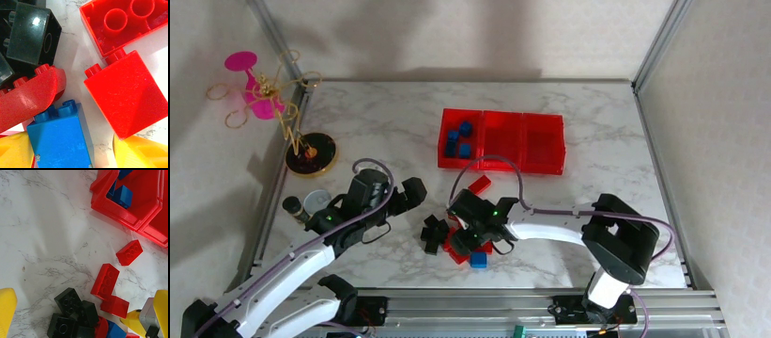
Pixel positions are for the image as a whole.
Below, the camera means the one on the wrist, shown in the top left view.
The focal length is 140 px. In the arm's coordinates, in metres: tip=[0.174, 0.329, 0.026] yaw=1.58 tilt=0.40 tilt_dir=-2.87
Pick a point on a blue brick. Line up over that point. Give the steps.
Blue brick: at (61, 140)
Spot straight below the gripper: (74, 138)
Offset right in the image: about -0.006 m
Offset up in the image: about 0.005 m
Image right, in the arm's axes = (cos(yaw), sin(yaw)) = (cos(1.58), sin(1.58)) = (-0.009, 1.000)
Image up, in the arm's axes = (-sin(yaw), cos(yaw)) = (-1.000, -0.009)
Move = offset right * image right + offset up * image up = -0.006 * (-0.009, 1.000) + 0.005 * (-1.000, -0.009) = (-0.005, -0.006) m
Goal = tip + move = (0.174, 0.329) + (-0.005, -0.006) = (0.169, 0.323) m
Distance to move = sqrt((-0.005)^2 + (-0.006)^2) = 0.008 m
Lined up to begin with (within 0.02 m)? 0.008 < 0.02, so yes
